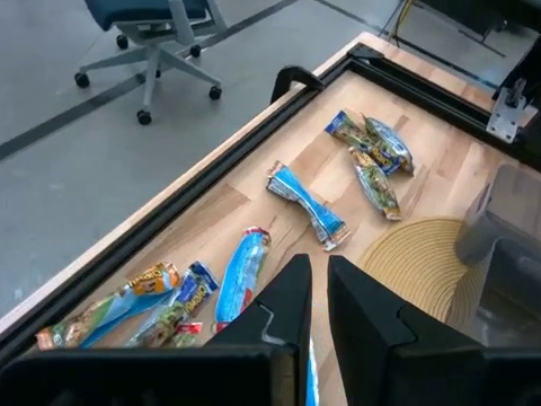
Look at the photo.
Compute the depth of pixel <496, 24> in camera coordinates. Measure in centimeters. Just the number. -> 310.3
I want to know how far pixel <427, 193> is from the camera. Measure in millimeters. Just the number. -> 541
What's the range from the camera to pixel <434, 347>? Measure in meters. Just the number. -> 0.056
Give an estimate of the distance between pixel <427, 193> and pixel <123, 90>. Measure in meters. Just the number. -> 1.684
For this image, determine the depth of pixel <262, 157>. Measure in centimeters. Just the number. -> 52.7
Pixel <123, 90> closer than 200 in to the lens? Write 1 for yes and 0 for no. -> 1
